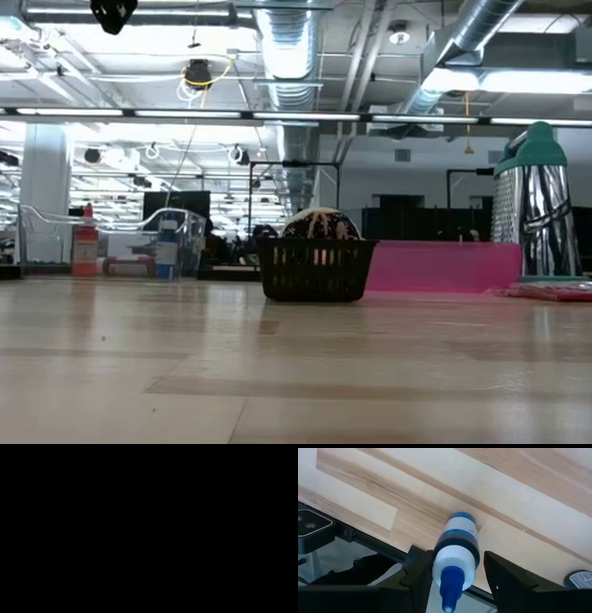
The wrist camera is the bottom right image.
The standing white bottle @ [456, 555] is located 15 mm from the end effector's fingertips.
